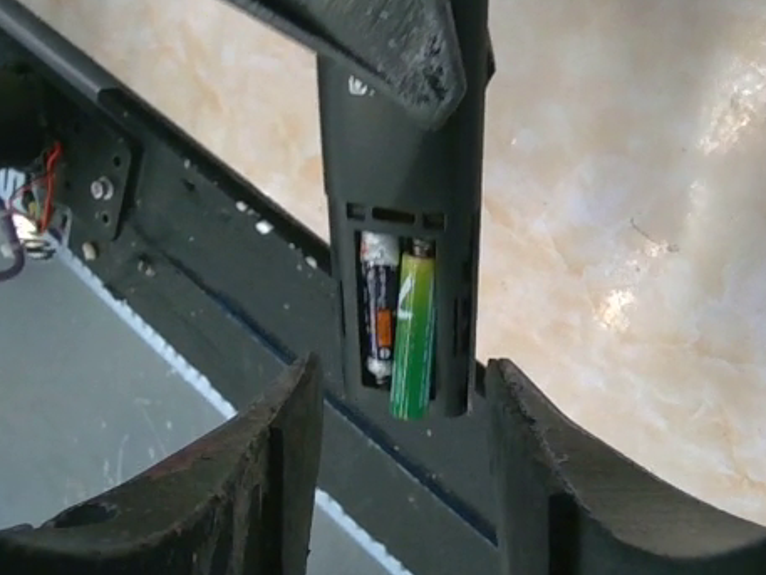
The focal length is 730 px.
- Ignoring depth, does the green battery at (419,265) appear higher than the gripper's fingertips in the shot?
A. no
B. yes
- B
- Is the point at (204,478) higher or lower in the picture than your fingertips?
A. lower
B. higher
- A
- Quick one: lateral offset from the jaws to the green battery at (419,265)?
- Right by 0.3 centimeters.
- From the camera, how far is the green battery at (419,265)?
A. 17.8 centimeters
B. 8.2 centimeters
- A
